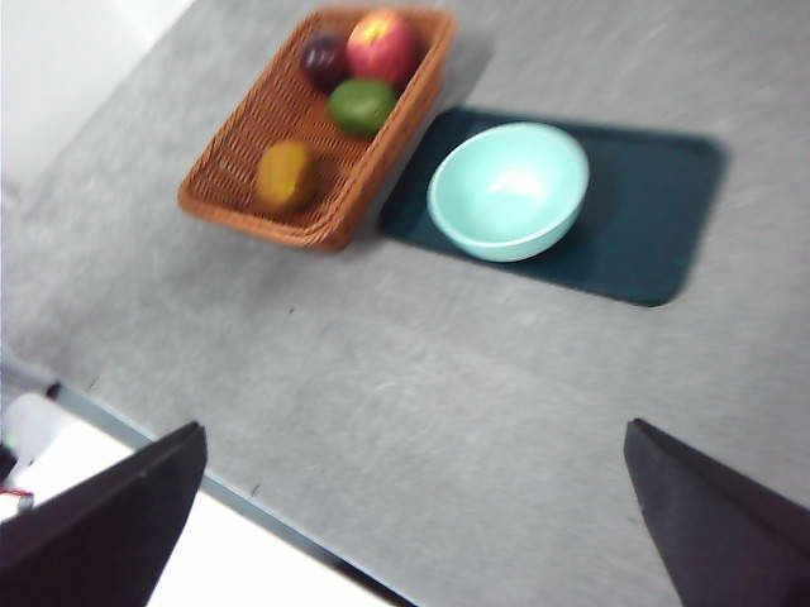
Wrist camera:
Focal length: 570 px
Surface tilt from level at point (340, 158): 2 deg
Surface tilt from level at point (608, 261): 2 deg
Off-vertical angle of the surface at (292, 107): 21 deg
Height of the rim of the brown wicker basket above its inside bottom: 5.3 centimetres
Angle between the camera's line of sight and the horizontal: 56 deg
